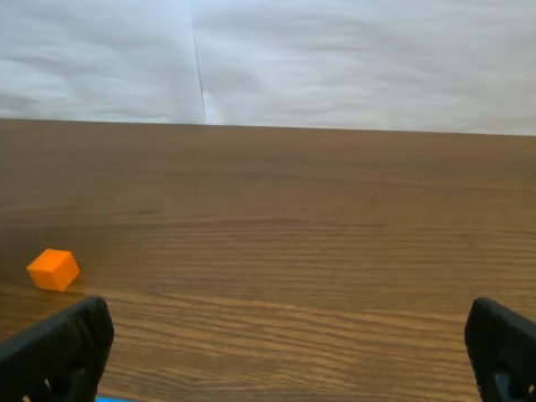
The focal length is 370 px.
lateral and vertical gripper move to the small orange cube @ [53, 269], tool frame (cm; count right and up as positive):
(-21, -13)
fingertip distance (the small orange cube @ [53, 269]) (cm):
31
